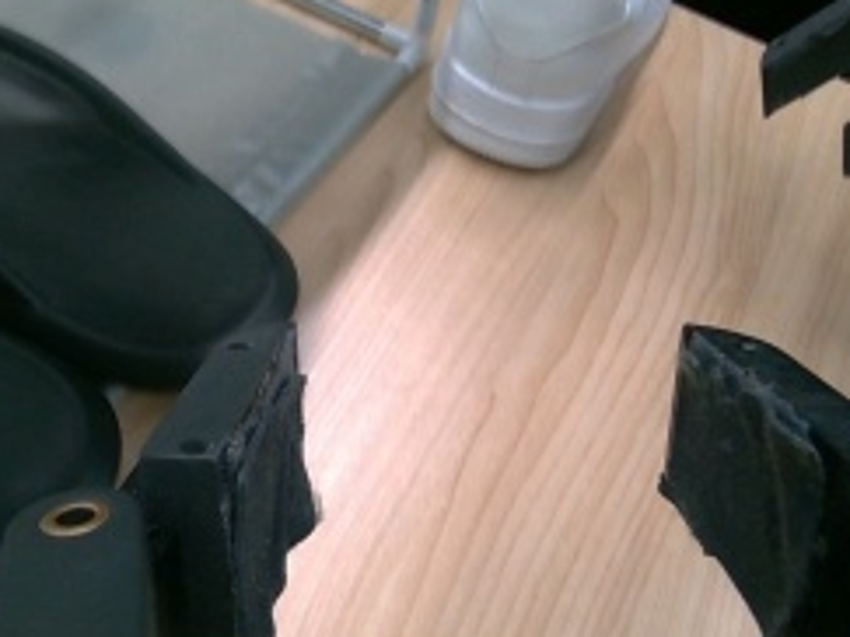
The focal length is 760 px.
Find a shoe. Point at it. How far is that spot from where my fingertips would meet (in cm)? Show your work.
Where the fingertips would meet: pixel (481, 414), depth ≈ 11.2 cm
Shoe: pixel (564, 12), depth ≈ 31.5 cm
Forward = object depth − fingertip depth = 31.5 − 11.2 = 20.3 cm
Right of the fingertips ≈ 5.4 cm
Down from the fingertips ≈ -15.6 cm
Distance = √(forward² + right² + down²) = √(20.3² + 5.4² + (-15.6)²) = 26.2 cm
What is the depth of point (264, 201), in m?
0.334
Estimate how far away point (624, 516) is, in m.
0.286
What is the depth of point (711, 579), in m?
0.278
